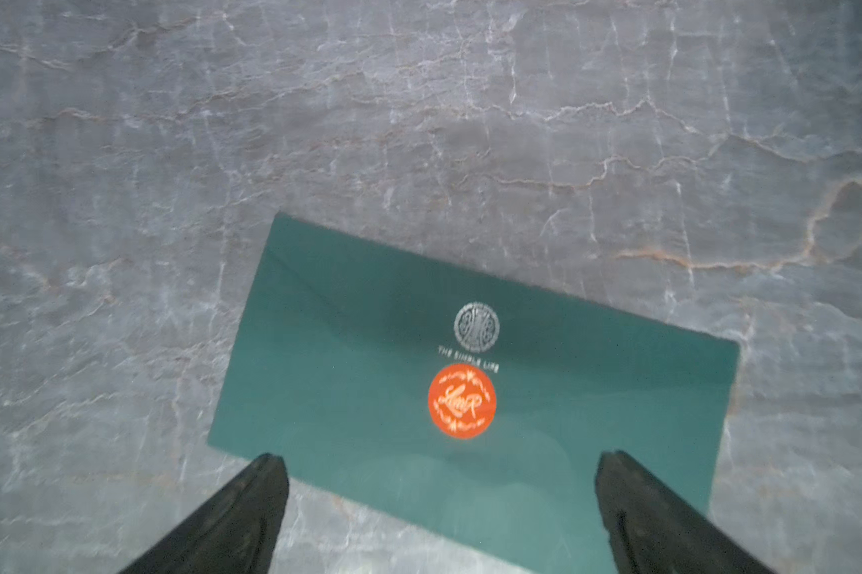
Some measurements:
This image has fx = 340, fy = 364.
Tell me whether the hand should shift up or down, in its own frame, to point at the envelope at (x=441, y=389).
down
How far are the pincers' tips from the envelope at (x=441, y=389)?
~5.6 cm
